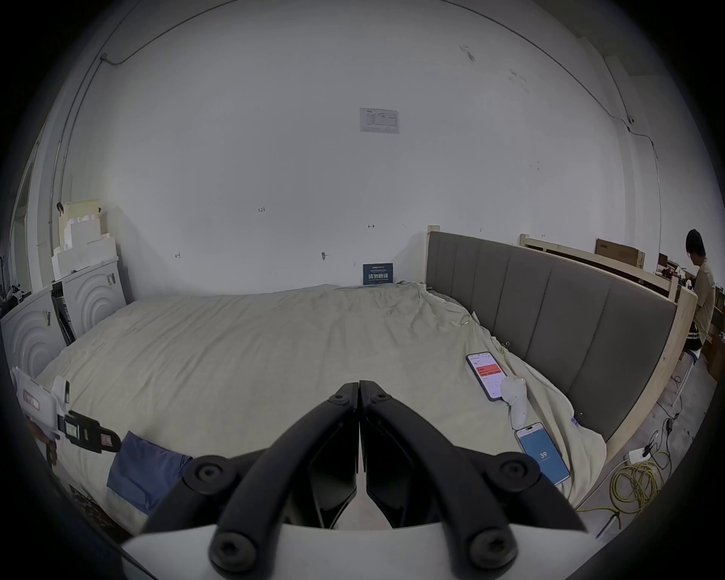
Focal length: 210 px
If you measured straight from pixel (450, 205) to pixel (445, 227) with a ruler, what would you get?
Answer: 138 millimetres
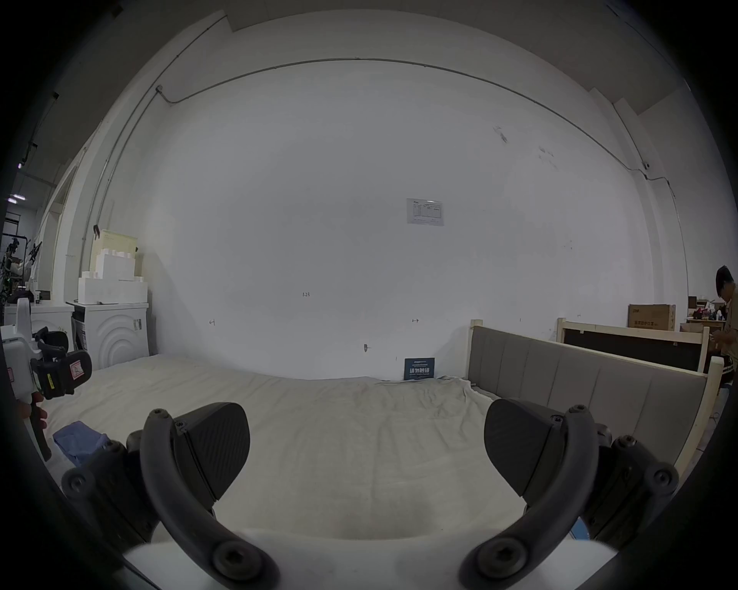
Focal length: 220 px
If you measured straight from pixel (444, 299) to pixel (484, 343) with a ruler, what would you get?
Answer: 349 millimetres
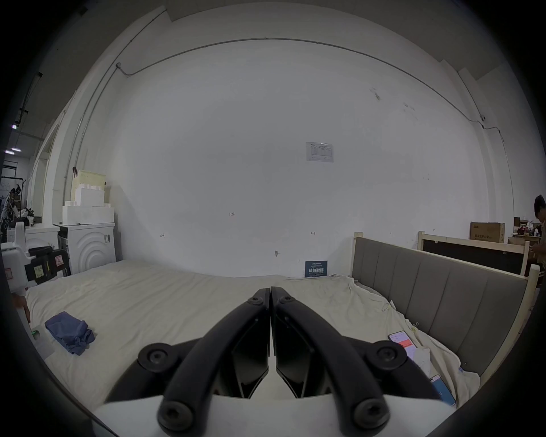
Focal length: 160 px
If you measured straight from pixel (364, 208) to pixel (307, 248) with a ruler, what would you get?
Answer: 573 millimetres
